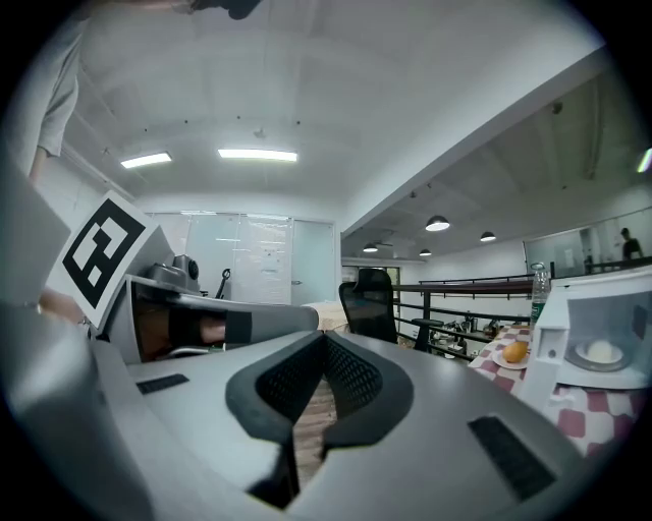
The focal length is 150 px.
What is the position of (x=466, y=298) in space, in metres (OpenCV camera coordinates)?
(4.757, 1.372, 4.109)

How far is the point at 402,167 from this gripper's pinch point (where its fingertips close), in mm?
2057

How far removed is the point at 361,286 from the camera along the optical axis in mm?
1037

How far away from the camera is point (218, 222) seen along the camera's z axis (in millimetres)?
2544

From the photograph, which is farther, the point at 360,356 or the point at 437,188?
the point at 437,188

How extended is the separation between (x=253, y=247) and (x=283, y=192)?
4.355ft

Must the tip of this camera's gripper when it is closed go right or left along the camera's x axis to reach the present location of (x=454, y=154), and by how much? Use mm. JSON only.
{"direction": "right", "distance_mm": 1158}

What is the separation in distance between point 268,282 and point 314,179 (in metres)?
2.36

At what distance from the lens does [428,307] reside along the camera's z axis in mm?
1260

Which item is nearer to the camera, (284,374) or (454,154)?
(284,374)

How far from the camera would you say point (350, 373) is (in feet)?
0.24

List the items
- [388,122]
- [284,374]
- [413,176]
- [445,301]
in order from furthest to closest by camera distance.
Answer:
[445,301] > [388,122] > [413,176] > [284,374]

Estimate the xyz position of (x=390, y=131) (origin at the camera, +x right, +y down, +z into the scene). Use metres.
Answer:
(0.868, -1.740, 1.655)

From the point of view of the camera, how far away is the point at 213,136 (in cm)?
186.1

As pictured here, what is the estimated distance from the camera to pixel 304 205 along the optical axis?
123.56 inches

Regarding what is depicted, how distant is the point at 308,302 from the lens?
284.4 cm

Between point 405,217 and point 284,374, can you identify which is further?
point 405,217

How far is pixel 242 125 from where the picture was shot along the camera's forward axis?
1.83 metres

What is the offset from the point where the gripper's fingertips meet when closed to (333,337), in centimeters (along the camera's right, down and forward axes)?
(1.1, -0.1, -1.1)

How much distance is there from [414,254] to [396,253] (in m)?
0.80

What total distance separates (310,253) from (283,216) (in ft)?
3.07

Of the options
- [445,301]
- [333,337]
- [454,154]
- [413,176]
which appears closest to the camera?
[333,337]

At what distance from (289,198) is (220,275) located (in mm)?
2024

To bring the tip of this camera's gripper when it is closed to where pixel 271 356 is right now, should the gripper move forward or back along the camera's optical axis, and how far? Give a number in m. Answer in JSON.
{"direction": "back", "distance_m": 0.038}

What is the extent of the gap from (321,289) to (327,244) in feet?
3.03

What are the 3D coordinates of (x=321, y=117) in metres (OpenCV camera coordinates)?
(-0.090, -2.226, 1.908)

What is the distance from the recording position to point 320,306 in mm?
1580
